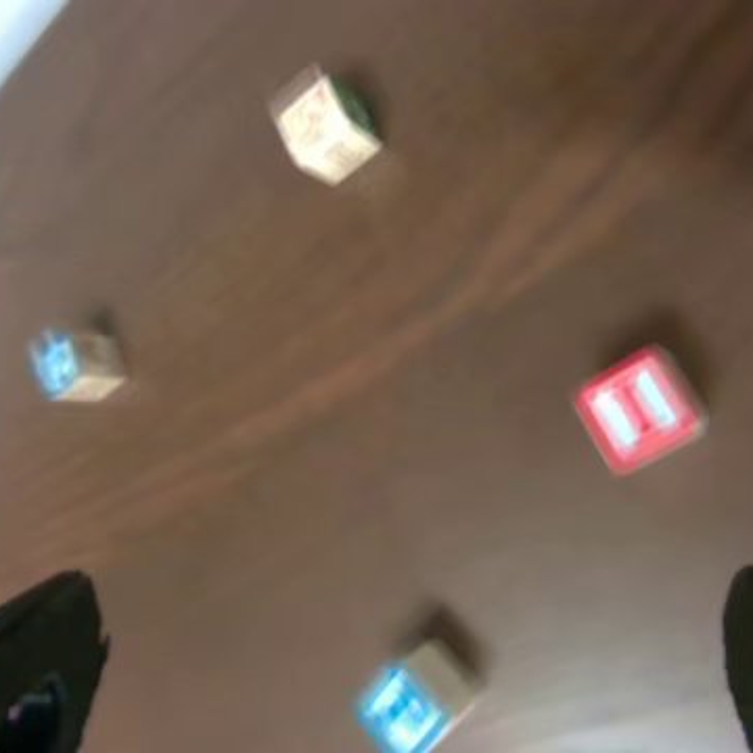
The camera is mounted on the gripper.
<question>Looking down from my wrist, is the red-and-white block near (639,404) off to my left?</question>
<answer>No</answer>
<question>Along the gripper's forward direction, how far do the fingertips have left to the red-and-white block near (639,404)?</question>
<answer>In the pointing direction, the distance still to close between the jaws and the red-and-white block near (639,404) is 4.8 in.</answer>
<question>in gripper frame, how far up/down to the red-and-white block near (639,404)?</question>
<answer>The gripper's vertical error to the red-and-white block near (639,404), expressed in its own frame, is 1.1 in down.</answer>
